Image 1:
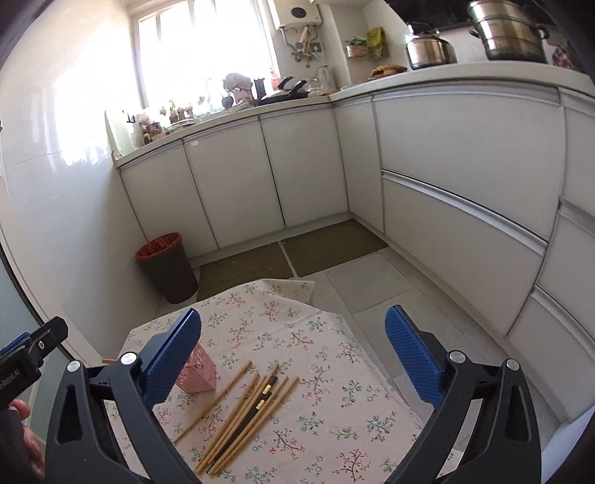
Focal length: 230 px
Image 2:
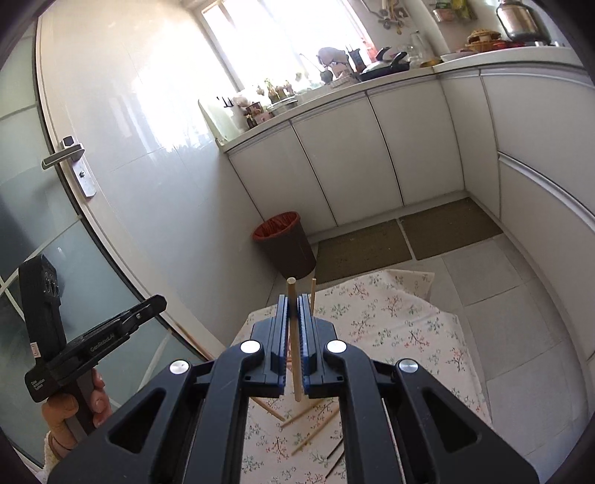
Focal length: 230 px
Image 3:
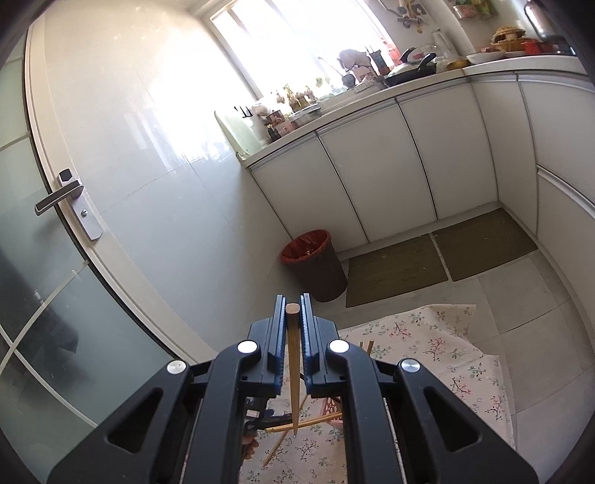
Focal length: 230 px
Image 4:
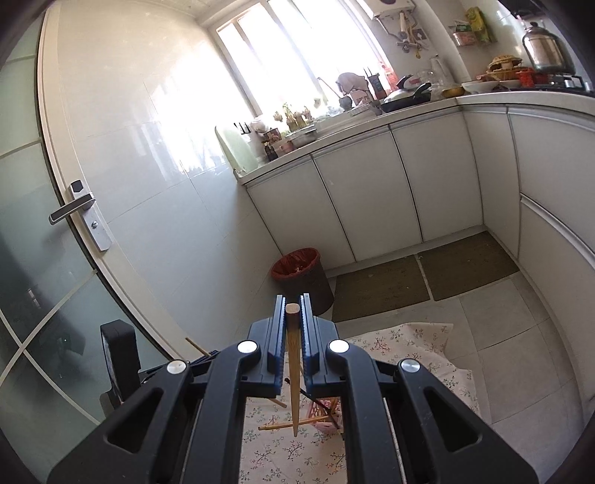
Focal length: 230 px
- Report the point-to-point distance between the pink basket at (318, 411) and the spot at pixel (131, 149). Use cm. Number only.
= 95.0
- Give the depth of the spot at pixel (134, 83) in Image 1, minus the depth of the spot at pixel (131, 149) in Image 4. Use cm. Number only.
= 51.2
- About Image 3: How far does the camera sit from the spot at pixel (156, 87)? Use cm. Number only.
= 67.7
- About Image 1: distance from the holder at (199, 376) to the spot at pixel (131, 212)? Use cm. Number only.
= 107.5
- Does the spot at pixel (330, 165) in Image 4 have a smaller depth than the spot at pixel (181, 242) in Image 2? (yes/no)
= no
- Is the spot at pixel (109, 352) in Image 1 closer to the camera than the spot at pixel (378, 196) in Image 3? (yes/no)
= yes
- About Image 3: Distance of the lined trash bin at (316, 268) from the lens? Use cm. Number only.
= 103.9
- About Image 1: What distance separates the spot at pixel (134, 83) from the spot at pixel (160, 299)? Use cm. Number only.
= 163.0
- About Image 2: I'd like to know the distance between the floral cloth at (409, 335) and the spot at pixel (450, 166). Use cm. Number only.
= 101.7
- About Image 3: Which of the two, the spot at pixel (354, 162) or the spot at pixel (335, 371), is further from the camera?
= spot at pixel (354, 162)
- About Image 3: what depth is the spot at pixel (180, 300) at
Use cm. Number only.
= 62.0
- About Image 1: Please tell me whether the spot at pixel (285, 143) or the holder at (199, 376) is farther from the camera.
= spot at pixel (285, 143)
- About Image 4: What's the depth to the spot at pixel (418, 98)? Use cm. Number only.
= 83.2
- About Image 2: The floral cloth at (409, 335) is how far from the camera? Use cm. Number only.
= 42.3
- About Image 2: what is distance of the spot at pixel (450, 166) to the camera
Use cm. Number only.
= 96.9
